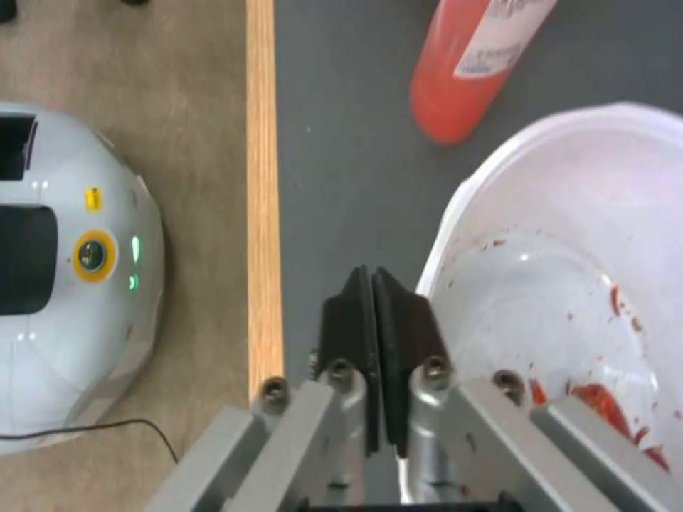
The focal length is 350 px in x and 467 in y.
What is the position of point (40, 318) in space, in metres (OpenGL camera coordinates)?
(-0.622, -0.100, -0.702)

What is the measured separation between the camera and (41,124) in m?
0.782

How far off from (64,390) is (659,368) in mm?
937

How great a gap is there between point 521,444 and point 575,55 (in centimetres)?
31.3

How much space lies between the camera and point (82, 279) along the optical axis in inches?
28.28

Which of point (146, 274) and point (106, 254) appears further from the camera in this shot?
point (146, 274)

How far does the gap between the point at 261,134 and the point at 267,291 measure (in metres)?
0.087

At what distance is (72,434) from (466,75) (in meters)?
0.975

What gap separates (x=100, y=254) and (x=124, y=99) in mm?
522

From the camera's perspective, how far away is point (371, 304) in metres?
0.118

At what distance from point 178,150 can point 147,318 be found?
420 millimetres

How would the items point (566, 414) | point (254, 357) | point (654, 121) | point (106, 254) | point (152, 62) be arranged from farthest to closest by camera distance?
point (152, 62) > point (106, 254) > point (254, 357) > point (654, 121) > point (566, 414)

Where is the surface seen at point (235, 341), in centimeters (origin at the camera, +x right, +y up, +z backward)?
(-30.8, -18.8, -99.0)

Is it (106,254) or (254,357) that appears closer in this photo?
(254,357)

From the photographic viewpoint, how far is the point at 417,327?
4.15 inches

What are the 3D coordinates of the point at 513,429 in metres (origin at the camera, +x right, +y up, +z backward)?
(0.033, -0.025, -0.066)

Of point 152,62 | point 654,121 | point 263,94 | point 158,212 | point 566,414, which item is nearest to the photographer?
point 566,414

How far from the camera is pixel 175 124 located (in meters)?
1.066

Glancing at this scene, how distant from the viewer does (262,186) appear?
24.7 centimetres

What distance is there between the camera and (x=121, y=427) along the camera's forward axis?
0.927 metres

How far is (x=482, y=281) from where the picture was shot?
9.81 inches

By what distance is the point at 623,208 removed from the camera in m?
0.214
